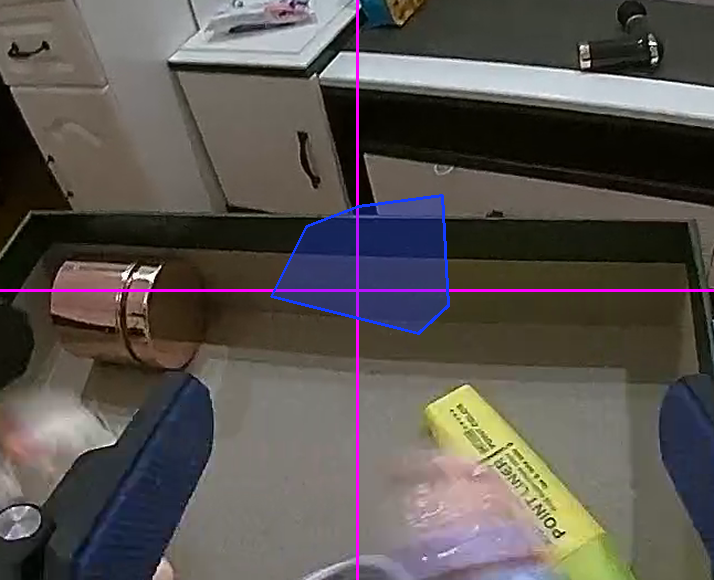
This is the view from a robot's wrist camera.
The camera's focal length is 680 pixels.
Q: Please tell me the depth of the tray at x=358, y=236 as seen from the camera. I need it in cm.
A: 24.6
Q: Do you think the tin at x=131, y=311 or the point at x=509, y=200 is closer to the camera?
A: tin at x=131, y=311
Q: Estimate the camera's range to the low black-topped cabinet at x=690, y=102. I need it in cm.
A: 80.9
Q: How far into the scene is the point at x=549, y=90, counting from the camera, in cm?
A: 88.6
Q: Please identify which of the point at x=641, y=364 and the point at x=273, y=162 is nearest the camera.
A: point at x=641, y=364
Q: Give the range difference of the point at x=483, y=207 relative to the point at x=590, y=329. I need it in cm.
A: 83.5
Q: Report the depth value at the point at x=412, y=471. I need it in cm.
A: 22.7
